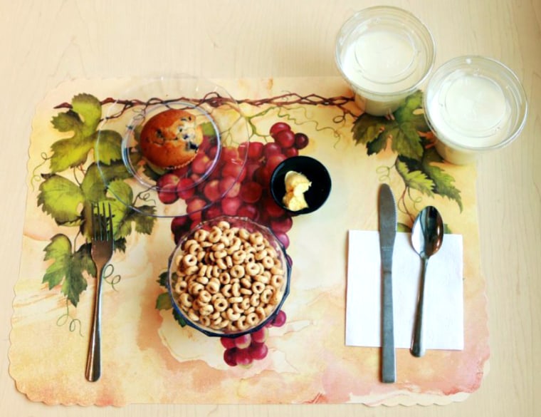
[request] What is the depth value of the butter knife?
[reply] 31.2 inches
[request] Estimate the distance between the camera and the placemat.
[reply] 32.0 inches
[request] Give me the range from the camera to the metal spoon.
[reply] 31.4 inches
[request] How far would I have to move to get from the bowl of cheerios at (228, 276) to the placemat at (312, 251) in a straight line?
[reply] 3.9 inches
